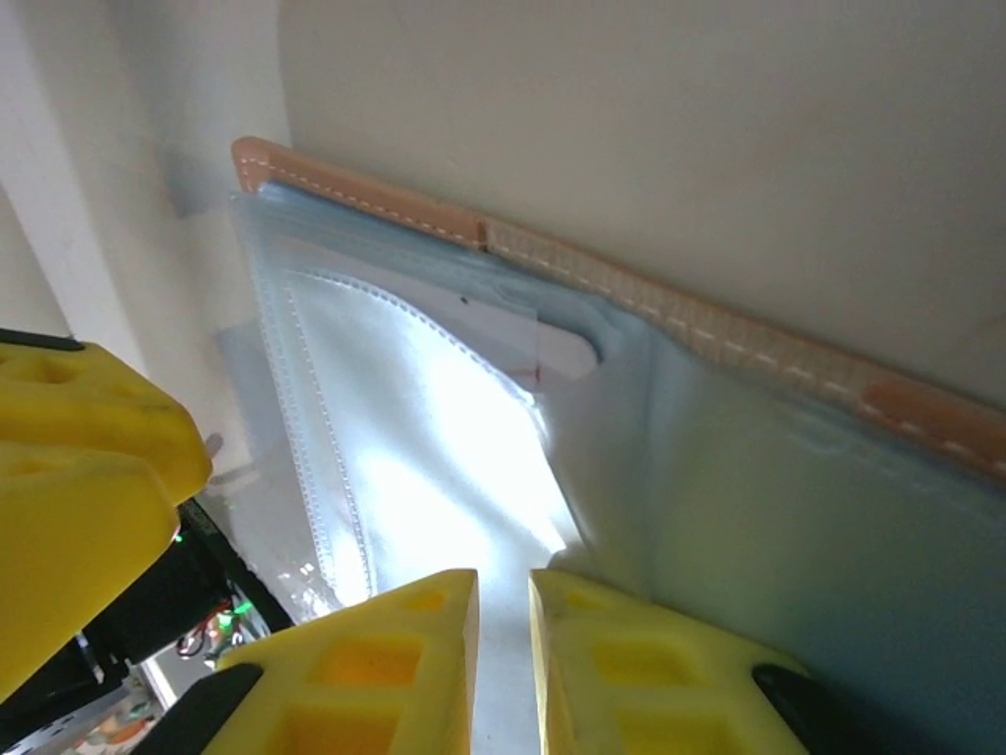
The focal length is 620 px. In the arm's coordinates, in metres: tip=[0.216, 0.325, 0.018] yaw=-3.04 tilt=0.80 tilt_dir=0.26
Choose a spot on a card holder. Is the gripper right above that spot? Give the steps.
Card holder: at (660, 299)
Where the gripper would land: (526, 584)
Error right in the picture ≈ 0.015 m
Error up in the picture ≈ 0.054 m
Picture right, in the arm's axes = (cos(yaw), sin(yaw)) = (cos(-3.04), sin(-3.04)) = (-0.995, -0.101)
Picture up, in the arm's axes = (-sin(yaw), cos(yaw)) = (0.101, -0.995)
Move = error right × picture right + error up × picture up = 0.015 × (-0.995, -0.101) + 0.054 × (0.101, -0.995) = (-0.009, -0.055) m
Goal = tip + move = (0.216, 0.325) + (-0.009, -0.055) = (0.207, 0.270) m
Length of the move = √((-0.009)² + (-0.055)²) = 0.056 m
Lined up (within 0.02 m)? 0.056 ≥ 0.02, so no
